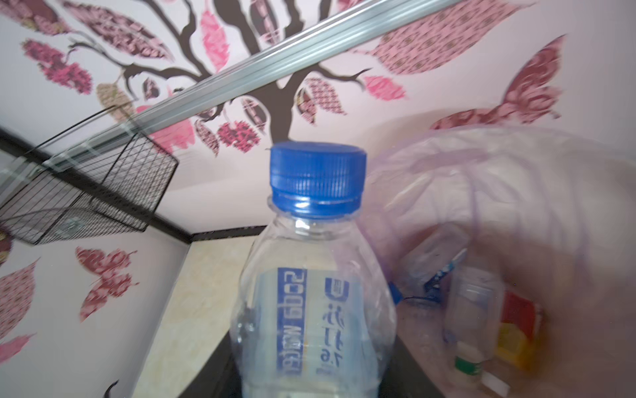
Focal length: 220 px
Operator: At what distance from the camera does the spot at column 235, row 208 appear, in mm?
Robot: The spot at column 235, row 208 sits about 675 mm away.
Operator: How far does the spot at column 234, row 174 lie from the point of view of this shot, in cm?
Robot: 55.6 cm from the camera.
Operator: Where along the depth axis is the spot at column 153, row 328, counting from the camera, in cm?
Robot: Around 71.1 cm.
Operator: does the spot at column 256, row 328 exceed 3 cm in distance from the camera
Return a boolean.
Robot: true
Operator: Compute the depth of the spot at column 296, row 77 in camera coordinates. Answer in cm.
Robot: About 34.6 cm.
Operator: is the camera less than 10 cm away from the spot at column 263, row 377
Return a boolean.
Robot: true
